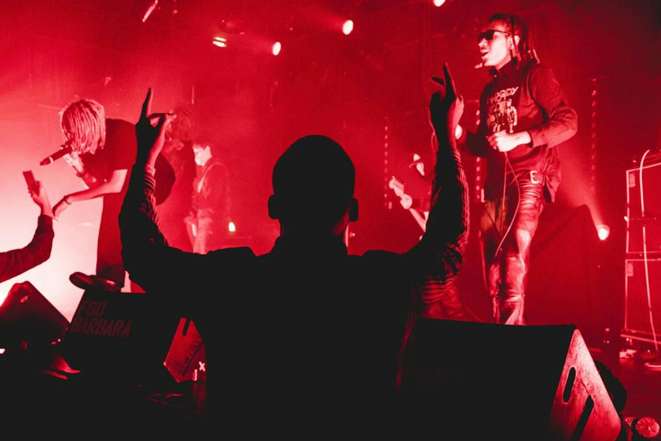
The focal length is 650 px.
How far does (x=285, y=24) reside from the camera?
9.41 m

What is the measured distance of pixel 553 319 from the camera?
7332mm

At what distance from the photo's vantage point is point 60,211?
3961 millimetres

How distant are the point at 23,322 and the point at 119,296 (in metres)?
1.10

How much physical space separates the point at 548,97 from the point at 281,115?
6366mm

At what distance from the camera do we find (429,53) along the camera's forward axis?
8.94m

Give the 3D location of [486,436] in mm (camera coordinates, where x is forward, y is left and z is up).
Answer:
(1812, -414, -580)

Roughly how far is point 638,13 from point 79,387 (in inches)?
274

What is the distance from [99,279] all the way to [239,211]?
7.14 meters

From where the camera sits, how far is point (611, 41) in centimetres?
754

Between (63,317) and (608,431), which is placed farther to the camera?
(63,317)

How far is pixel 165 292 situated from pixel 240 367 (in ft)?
0.79

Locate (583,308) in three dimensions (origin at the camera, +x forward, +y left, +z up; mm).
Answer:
(7250, -2660, -935)

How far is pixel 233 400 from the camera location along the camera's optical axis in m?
1.41

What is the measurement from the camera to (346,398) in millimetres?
1379

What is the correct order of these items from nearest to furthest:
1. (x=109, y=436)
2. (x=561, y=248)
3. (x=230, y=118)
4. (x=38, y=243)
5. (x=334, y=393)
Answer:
(x=334, y=393)
(x=109, y=436)
(x=38, y=243)
(x=561, y=248)
(x=230, y=118)

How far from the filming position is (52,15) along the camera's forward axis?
8.88m

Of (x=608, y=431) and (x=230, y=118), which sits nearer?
(x=608, y=431)

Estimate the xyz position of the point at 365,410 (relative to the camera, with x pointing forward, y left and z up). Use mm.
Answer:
(1387, -71, -400)

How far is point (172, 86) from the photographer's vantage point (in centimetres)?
1026

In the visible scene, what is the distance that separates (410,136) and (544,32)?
2104 millimetres

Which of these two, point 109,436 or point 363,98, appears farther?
point 363,98

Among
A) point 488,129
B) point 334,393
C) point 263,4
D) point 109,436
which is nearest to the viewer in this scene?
point 334,393
